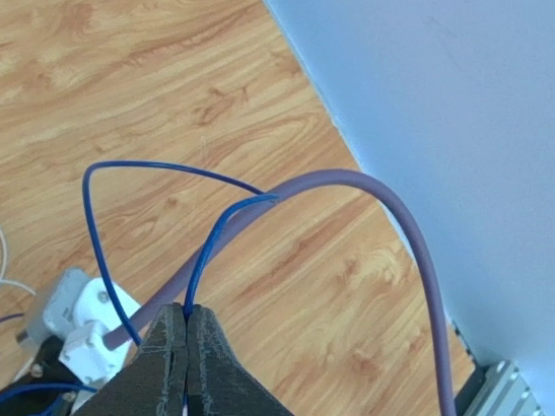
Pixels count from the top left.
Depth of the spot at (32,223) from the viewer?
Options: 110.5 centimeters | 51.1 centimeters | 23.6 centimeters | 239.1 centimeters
51.1 centimeters
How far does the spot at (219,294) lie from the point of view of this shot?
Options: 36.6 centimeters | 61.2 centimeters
61.2 centimeters
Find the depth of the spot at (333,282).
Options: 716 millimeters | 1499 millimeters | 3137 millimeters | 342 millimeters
716 millimeters
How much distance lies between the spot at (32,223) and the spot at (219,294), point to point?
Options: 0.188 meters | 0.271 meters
0.188 meters
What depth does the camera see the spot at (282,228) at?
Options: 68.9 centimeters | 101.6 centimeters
68.9 centimeters
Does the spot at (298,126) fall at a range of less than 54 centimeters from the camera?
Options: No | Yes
No
